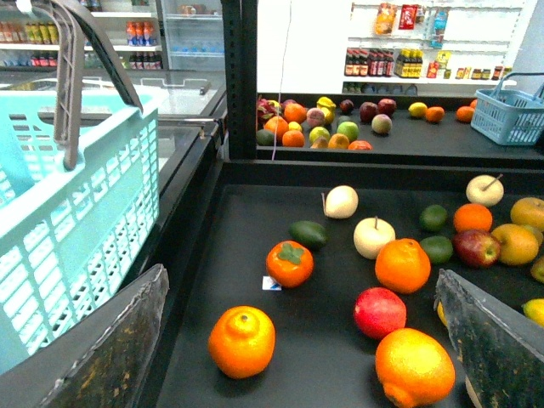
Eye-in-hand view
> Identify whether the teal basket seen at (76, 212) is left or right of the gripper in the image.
Left
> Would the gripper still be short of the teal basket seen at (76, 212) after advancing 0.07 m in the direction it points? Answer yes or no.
Yes
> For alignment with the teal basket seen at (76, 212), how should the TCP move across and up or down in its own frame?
Left 0.163 m, down 0.067 m
